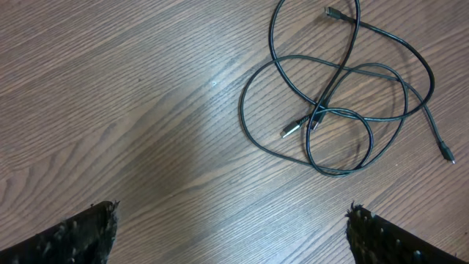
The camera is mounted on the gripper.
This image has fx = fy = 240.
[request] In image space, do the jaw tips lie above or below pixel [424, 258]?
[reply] above
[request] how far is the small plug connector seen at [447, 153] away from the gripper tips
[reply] 0.431 metres
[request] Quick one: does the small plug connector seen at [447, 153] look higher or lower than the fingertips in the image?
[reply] higher
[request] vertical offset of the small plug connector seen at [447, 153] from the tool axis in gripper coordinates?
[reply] 0.120 metres down
